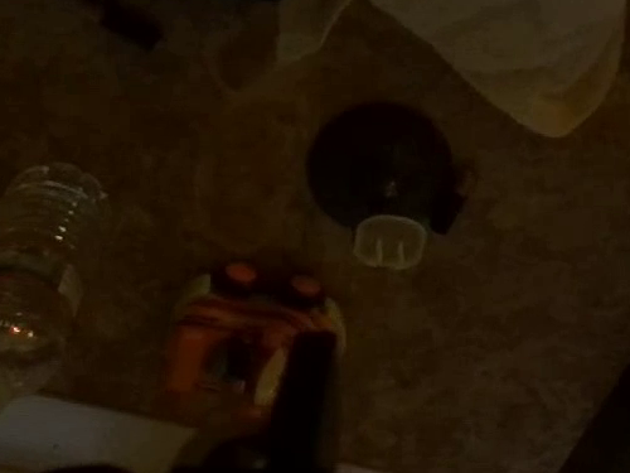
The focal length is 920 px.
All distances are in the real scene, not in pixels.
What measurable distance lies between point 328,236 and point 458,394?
175mm

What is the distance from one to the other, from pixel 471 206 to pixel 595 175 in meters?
0.086

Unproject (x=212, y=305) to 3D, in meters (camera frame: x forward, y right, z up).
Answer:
(0.622, -0.066, -0.046)

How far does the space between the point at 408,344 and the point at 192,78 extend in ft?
0.824

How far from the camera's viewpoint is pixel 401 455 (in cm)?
73.8

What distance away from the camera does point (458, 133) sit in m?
0.592

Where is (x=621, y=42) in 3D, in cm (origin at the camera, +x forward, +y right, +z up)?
(55.9, 19.1, 12.1)

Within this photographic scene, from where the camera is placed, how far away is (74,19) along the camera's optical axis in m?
0.556

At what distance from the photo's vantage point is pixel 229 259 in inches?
25.26

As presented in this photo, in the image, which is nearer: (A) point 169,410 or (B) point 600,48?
(B) point 600,48

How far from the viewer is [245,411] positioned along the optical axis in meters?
0.671

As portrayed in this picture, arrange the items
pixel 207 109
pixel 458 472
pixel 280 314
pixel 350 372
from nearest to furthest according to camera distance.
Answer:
pixel 207 109 → pixel 280 314 → pixel 350 372 → pixel 458 472

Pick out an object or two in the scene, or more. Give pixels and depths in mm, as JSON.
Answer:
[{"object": "table", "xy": [538, 312], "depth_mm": 666}]

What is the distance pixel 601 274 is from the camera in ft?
2.134

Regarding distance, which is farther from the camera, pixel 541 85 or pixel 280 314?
pixel 280 314

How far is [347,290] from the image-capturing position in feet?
2.150

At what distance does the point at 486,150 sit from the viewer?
0.600 metres
